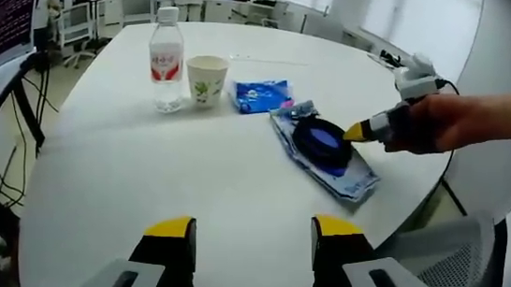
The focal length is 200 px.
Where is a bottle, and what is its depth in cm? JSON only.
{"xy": [167, 44], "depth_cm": 24.9}
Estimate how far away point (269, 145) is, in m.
0.31
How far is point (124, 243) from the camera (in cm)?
15.4
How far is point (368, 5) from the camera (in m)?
2.09
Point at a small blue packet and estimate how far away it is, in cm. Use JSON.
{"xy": [267, 95], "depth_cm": 40.9}
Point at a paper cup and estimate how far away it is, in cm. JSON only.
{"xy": [206, 70], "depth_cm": 29.9}
